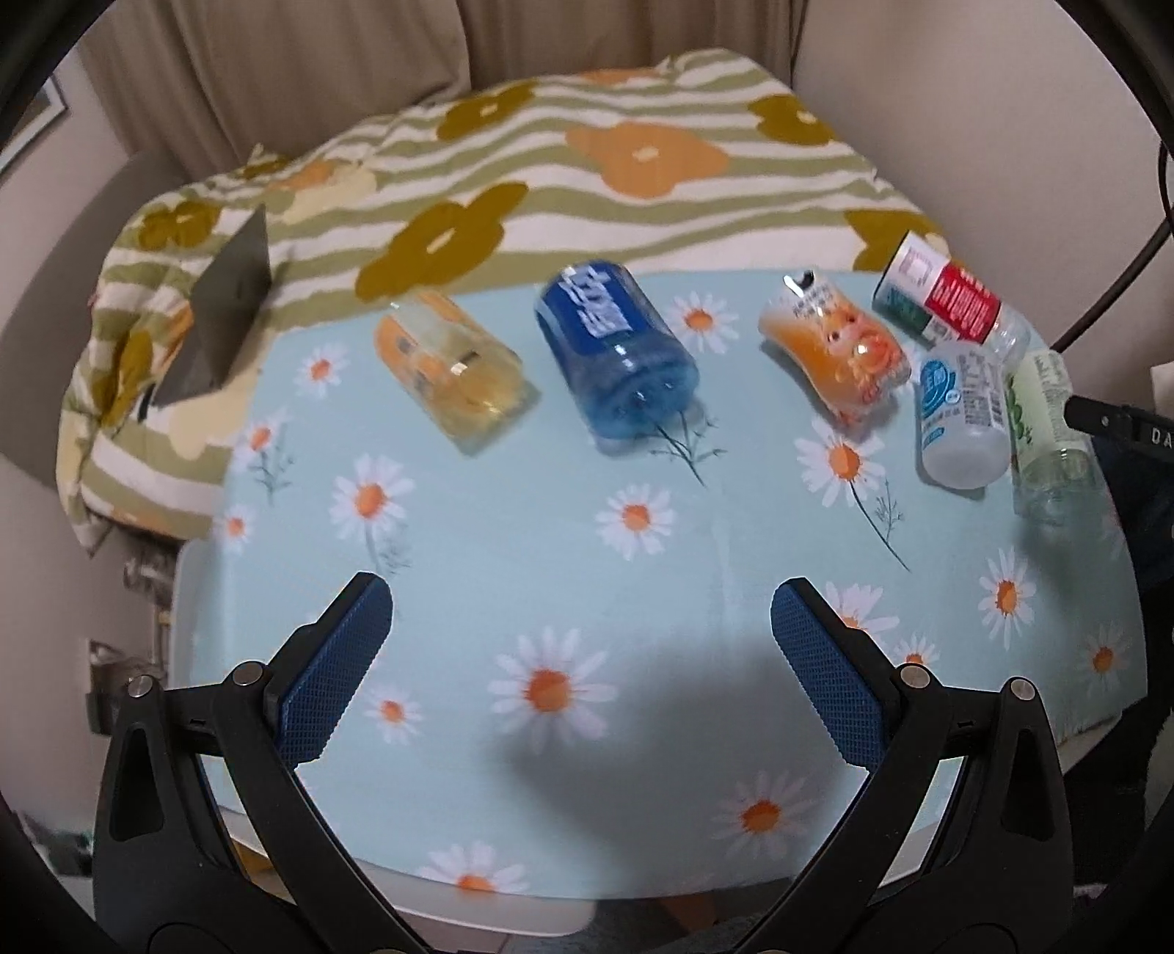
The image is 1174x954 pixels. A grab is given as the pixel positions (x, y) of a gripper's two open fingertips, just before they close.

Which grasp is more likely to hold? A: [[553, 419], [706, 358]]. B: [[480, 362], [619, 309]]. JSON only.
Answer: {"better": "A", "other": "finger_hits_object"}

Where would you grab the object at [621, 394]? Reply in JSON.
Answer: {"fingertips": [[541, 376], [674, 325]]}

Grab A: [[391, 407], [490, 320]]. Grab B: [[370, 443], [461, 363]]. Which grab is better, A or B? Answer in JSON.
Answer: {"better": "A", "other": "finger_hits_object"}

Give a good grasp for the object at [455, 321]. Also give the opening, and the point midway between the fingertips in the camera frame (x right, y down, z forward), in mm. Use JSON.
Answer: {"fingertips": [[396, 408], [492, 324]], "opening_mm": 78, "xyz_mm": [-83, -51, 260]}

